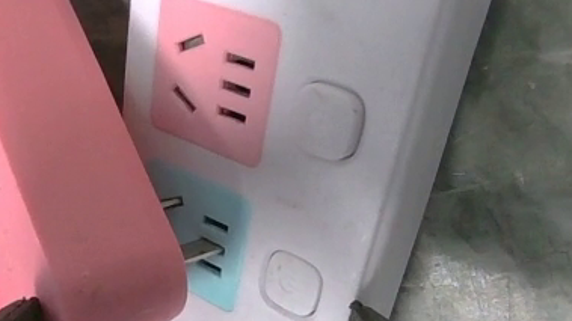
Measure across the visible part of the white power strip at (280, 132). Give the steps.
Actual size ≈ 7.9 cm
Edges: (126, 83), (432, 181)
Apparent size = √((432 - 126)² + (181 - 83)²) = 321 px
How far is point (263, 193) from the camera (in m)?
0.154
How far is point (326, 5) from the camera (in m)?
0.129
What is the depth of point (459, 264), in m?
0.163
